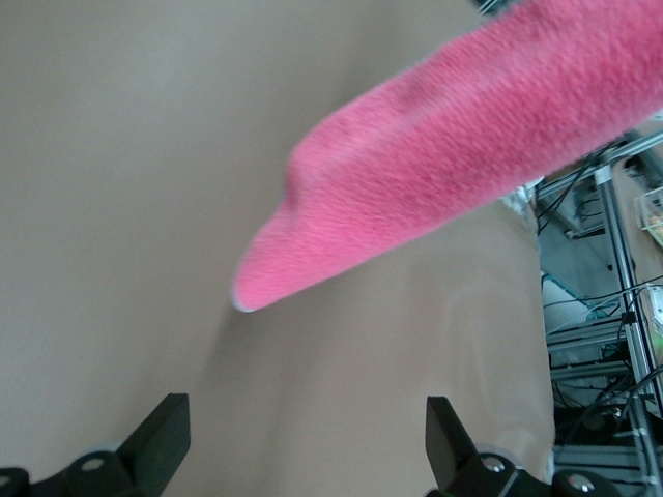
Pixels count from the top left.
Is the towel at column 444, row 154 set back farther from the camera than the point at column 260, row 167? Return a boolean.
False
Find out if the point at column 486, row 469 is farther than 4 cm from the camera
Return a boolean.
True
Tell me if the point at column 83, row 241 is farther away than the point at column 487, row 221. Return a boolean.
False
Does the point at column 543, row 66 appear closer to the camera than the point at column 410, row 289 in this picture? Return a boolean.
True
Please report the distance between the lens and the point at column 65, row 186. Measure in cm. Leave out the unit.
39
